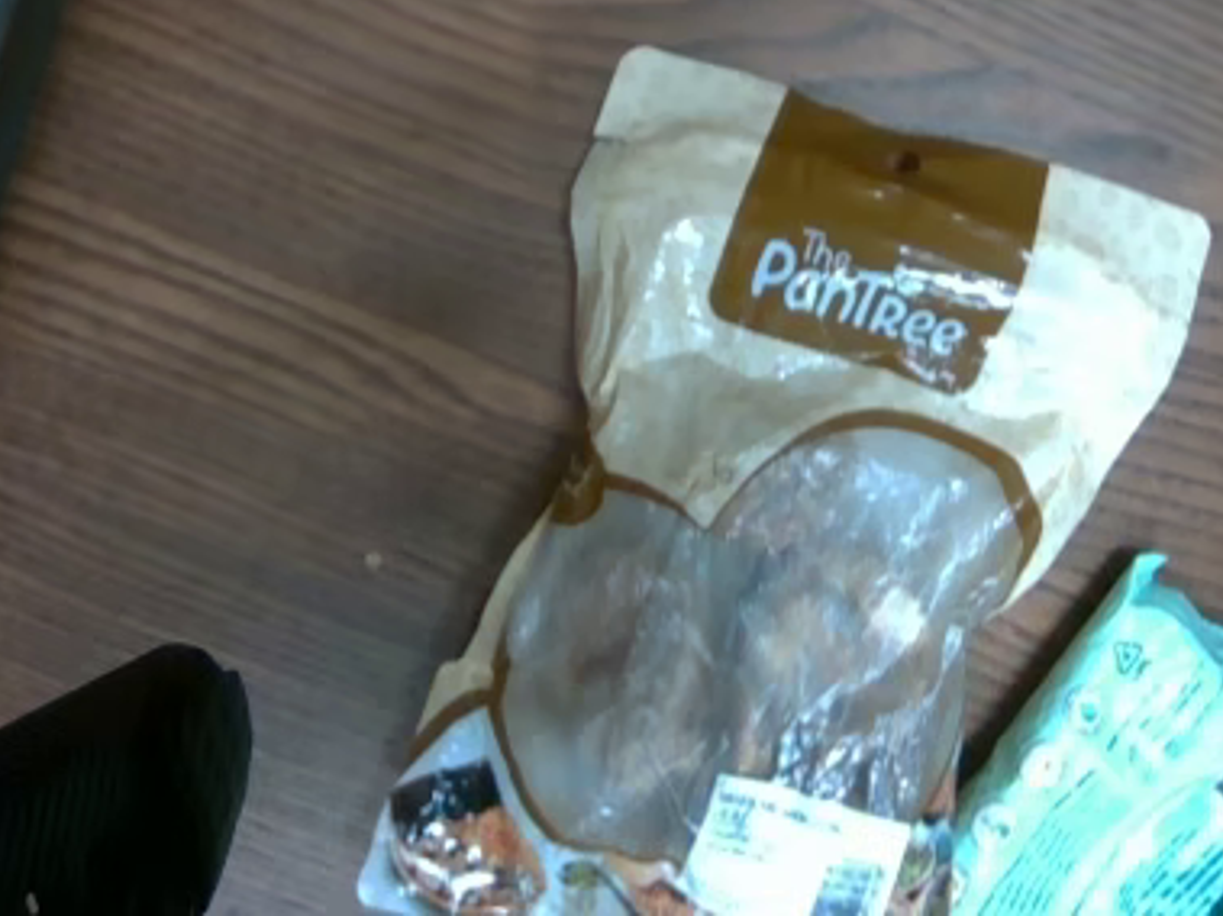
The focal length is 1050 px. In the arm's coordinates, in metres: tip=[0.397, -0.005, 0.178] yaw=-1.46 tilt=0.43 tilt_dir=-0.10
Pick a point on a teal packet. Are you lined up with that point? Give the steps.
Teal packet: pixel (1114, 817)
Where the gripper would land: (677, 460)
Offset right in the image ≈ 0.115 m
Offset up in the image ≈ -0.096 m
Image right, in the arm's axes = (cos(yaw), sin(yaw)) = (cos(-1.46), sin(-1.46)) = (0.111, -0.994)
Image up, in the arm's axes = (-sin(yaw), cos(yaw)) = (0.994, 0.111)
Move = offset right × image right + offset up × image up = 0.115 × (0.111, -0.994) + (-0.096) × (0.994, 0.111) = (-0.083, -0.125) m
Target = tip + move = (0.397, -0.005) + (-0.083, -0.125) = (0.314, -0.130) m
Distance to move = √((-0.083)² + (-0.125)²) = 0.150 m
Lined up (within 0.02 m)? 0.150 ≥ 0.02, so no
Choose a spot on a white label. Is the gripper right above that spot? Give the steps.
White label: pixel (792, 856)
Where the gripper would land: (677, 460)
Offset right in the image ≈ 0.029 m
Offset up in the image ≈ -0.096 m
Image right, in the arm's axes = (cos(yaw), sin(yaw)) = (cos(-1.46), sin(-1.46)) = (0.111, -0.994)
Image up, in the arm's axes = (-sin(yaw), cos(yaw)) = (0.994, 0.111)
Move = offset right × image right + offset up × image up = 0.029 × (0.111, -0.994) + (-0.096) × (0.994, 0.111) = (-0.092, -0.039) m
Target = tip + move = (0.397, -0.005) + (-0.092, -0.039) = (0.305, -0.044) m
Distance to move = √((-0.092)² + (-0.039)²) = 0.100 m
Lined up (within 0.02 m)? 0.100 ≥ 0.02, so no
